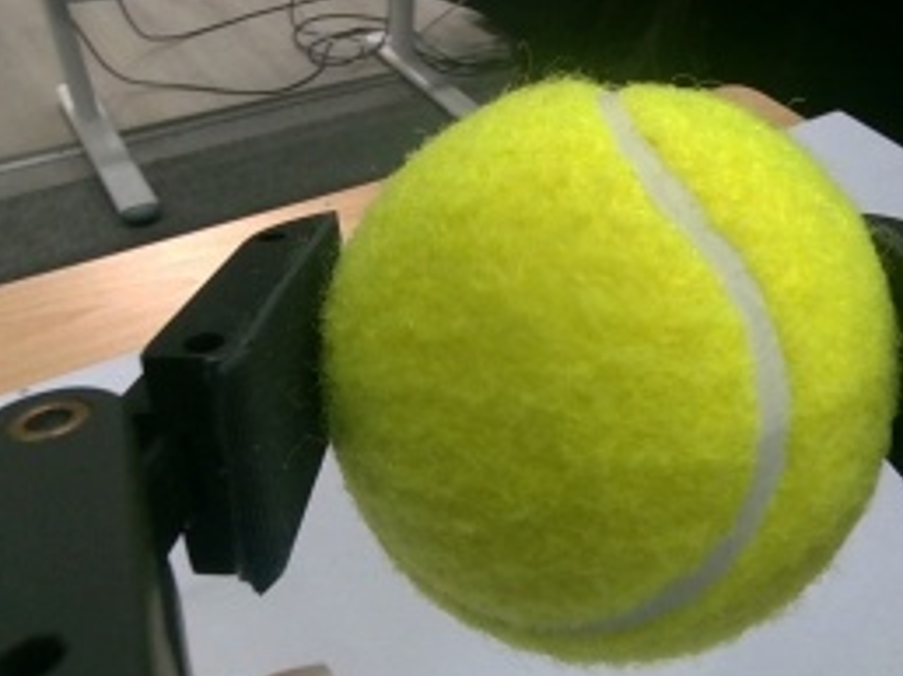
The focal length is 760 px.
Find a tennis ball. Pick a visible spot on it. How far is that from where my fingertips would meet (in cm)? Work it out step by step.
Where the fingertips would meet: at (579, 300), depth ≈ 10.8 cm
Tennis ball: at (610, 320), depth ≈ 7.4 cm
Forward = object depth − fingertip depth = 7.4 − 10.8 = -3.4 cm
Right of the fingertips ≈ 0.2 cm
Down from the fingertips ≈ 0.3 cm
Distance = √(forward² + right² + down²) = √((-3.4)² + 0.2² + 0.3²) = 3.4 cm
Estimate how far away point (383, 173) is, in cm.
172.3
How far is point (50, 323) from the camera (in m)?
0.377
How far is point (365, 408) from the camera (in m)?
0.087
